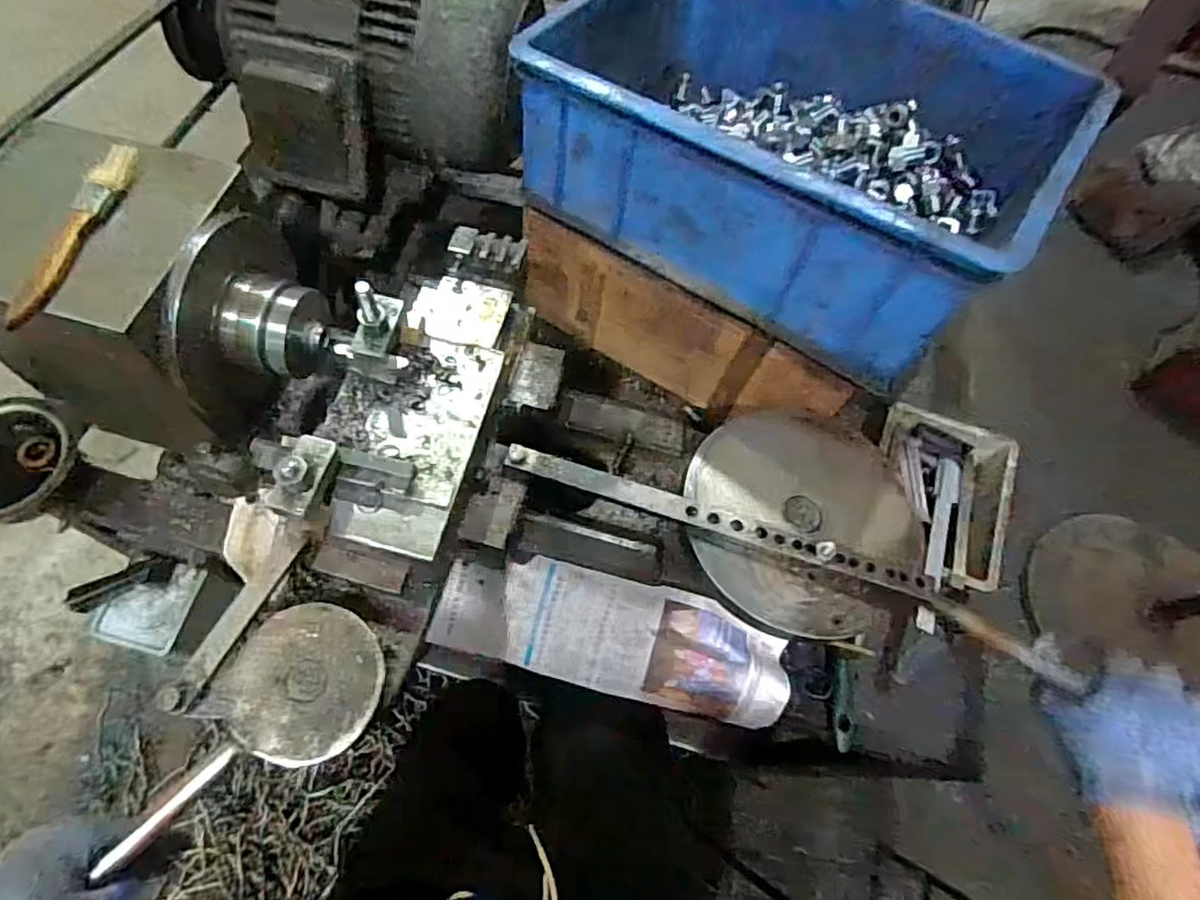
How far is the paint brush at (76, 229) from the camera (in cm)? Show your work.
Edges: (134, 147), (5, 329)
Actual span parallel to the image plane ≈ 14.5 cm
Span in pixels = sqrt((134 - 5)^2 + (329 - 147)^2) = 223 px
Focal length ≈ 640 px
Depth = focal length * actual span / span in pixels = 640 * 14.5 / 223 = 41.6 cm
